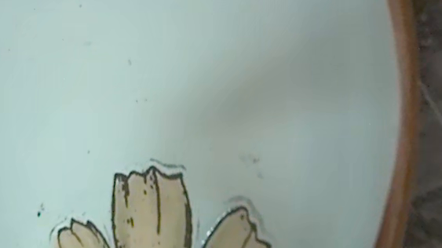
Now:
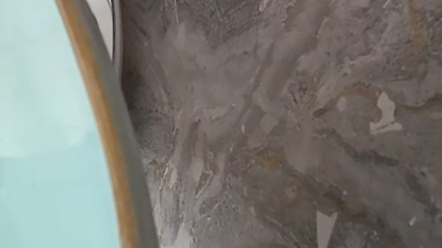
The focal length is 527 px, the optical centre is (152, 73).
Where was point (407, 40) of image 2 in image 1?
out of view
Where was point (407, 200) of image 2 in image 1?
out of view
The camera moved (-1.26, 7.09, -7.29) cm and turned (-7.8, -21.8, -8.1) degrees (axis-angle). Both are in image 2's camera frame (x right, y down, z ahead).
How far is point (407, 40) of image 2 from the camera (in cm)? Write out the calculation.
Same point in image 1: out of view, so can't triangulate
Depth ~ 17.6 cm
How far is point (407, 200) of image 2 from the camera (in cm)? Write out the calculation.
Same point in image 1: out of view, so can't triangulate
Depth ~ 17.0 cm
